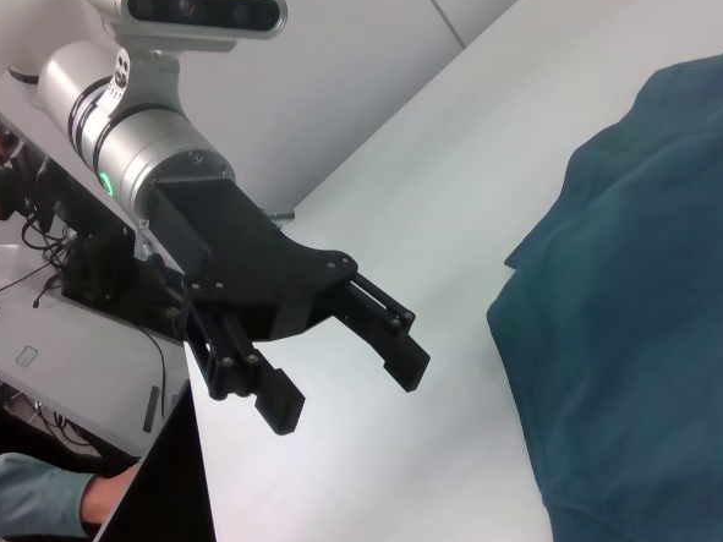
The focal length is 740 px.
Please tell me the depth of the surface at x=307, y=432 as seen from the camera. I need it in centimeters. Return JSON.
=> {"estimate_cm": 49.6}
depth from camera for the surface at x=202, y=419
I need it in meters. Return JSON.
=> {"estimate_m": 0.608}
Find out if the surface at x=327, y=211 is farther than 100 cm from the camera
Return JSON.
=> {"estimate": false}
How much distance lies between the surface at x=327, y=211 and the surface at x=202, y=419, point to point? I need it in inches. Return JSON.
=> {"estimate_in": 9.3}
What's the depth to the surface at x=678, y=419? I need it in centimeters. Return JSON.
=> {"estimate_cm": 31.6}
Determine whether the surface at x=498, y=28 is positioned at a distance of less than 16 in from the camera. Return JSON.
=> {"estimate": false}
